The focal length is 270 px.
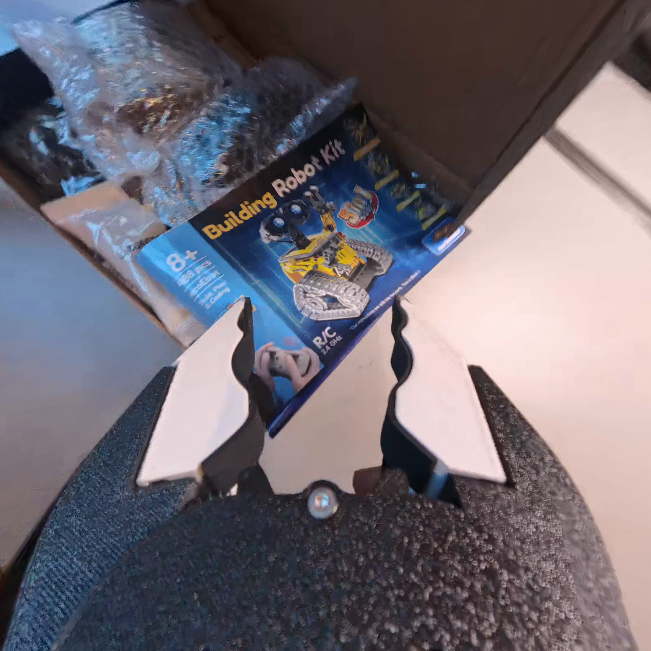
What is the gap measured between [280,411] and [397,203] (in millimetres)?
165

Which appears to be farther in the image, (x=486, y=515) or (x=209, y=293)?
(x=209, y=293)

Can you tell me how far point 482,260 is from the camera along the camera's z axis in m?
0.257

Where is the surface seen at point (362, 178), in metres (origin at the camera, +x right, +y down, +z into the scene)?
(0.027, -0.108, 0.201)

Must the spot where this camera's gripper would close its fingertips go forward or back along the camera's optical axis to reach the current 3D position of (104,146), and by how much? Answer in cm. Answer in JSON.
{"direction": "forward", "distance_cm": 3.3}

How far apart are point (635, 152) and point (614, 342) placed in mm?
244

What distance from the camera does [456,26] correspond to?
0.385ft

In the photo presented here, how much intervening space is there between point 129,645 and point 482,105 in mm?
209

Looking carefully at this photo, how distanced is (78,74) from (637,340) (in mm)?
486

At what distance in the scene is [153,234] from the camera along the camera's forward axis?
0.178 m

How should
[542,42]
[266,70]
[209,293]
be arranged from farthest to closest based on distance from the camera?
[266,70], [209,293], [542,42]

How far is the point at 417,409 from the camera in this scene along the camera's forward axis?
75 millimetres

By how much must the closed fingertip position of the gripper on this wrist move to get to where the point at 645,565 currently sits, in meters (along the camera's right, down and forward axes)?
(0.238, 0.193, 0.050)

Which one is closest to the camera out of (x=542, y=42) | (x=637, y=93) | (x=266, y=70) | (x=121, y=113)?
(x=542, y=42)

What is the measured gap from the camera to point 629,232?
0.284 metres

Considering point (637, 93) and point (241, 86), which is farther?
point (637, 93)

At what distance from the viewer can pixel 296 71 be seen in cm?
20.1

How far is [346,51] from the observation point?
176mm

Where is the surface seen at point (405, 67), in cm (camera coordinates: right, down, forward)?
(4.4, -14.3, 15.2)

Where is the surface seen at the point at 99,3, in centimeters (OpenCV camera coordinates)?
(-24.5, -34.8, 29.5)

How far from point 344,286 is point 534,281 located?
0.683ft

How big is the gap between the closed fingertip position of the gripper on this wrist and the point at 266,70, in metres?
0.183

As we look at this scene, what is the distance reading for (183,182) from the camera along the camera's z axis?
0.605ft

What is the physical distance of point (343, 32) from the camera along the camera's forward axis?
0.167 m

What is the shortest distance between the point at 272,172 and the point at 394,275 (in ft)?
0.351

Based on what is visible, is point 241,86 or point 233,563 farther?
point 241,86

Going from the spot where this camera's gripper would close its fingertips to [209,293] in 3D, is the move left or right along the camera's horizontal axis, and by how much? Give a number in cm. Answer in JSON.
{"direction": "left", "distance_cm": 6.6}
